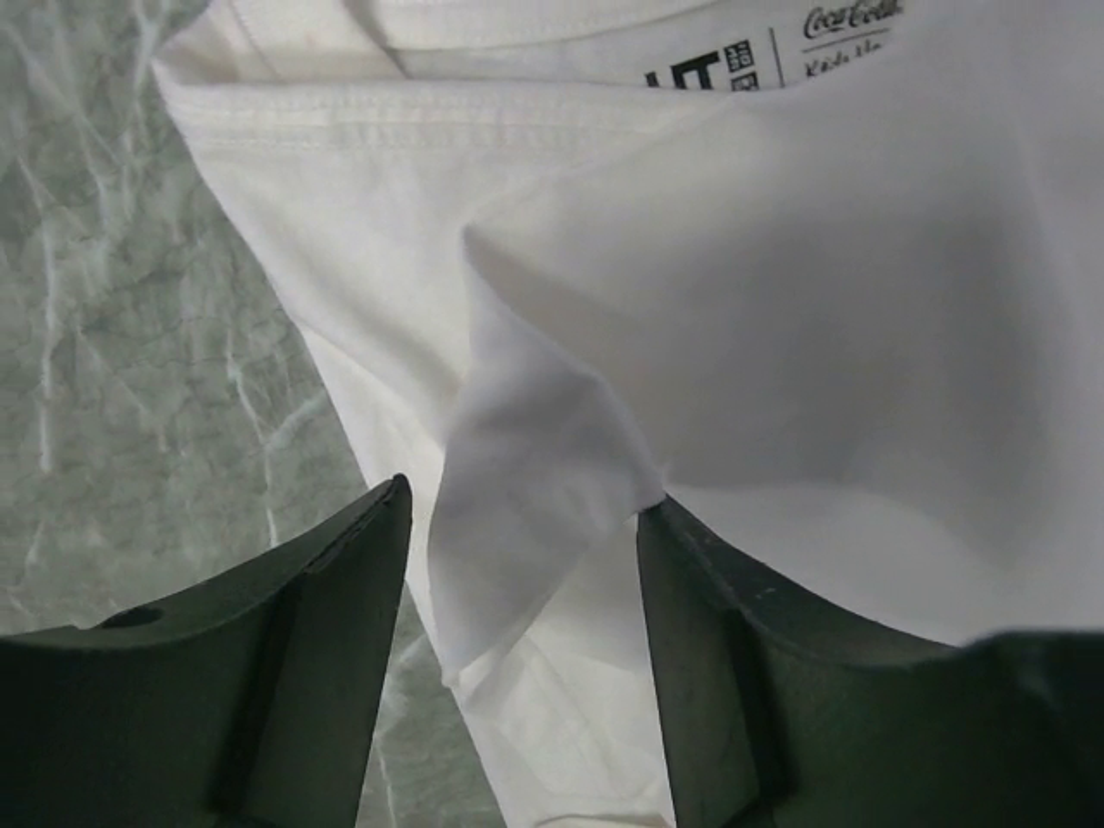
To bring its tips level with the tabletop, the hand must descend three centimetres.
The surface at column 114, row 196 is zero centimetres above the tabletop.
